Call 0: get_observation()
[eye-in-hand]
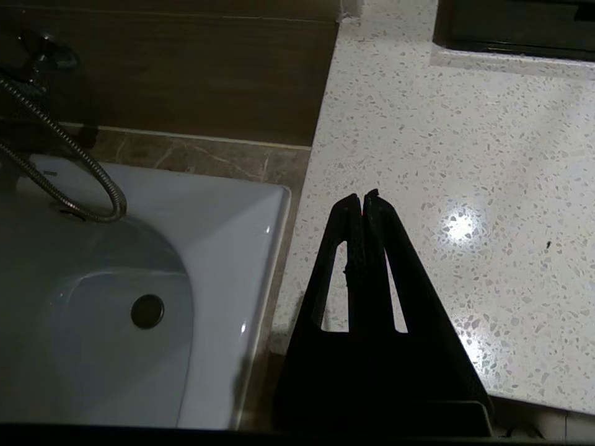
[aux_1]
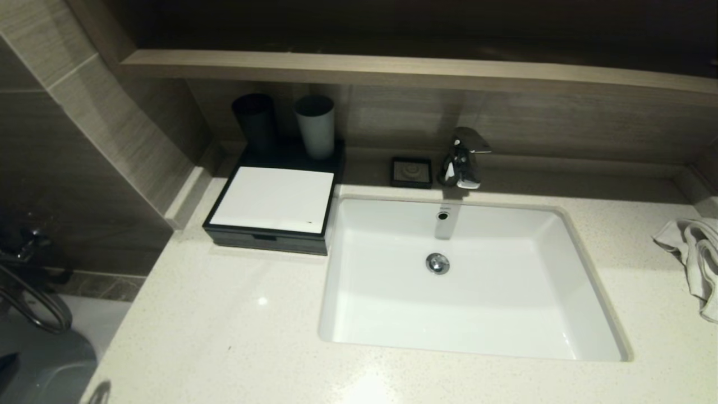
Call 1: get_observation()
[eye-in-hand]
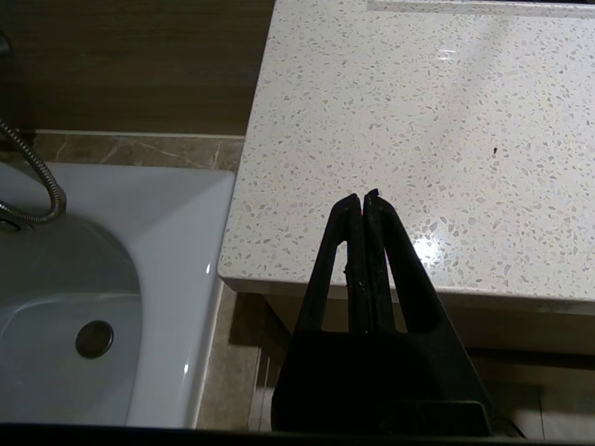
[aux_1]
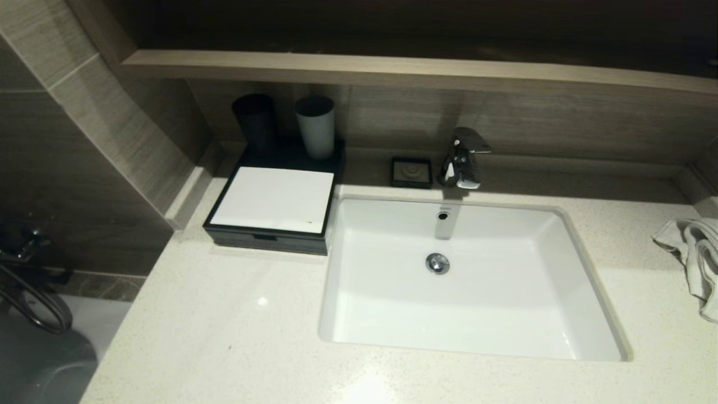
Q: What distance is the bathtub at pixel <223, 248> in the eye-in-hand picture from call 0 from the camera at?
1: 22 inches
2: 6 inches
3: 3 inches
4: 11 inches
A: 1
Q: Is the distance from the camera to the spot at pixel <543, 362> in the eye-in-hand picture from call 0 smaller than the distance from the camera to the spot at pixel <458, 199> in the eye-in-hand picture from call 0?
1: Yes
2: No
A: 1
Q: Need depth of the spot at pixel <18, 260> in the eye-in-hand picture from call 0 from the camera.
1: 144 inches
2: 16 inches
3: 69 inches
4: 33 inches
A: 4
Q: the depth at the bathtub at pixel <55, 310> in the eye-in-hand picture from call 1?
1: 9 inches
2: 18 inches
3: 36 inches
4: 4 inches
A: 3
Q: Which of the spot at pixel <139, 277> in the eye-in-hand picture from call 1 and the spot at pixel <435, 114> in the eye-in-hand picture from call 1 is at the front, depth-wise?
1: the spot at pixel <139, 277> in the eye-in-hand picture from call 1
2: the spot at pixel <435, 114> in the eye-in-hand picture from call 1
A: 2
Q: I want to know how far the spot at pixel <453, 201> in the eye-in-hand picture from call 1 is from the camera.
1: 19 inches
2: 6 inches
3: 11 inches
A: 3
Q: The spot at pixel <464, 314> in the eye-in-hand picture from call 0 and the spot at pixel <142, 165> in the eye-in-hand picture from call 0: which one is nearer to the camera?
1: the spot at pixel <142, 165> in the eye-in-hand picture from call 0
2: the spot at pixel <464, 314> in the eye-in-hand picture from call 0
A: 2
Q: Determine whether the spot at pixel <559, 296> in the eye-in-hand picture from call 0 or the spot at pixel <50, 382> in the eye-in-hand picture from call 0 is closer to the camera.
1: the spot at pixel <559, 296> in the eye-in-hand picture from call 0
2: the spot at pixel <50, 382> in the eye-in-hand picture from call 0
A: 1
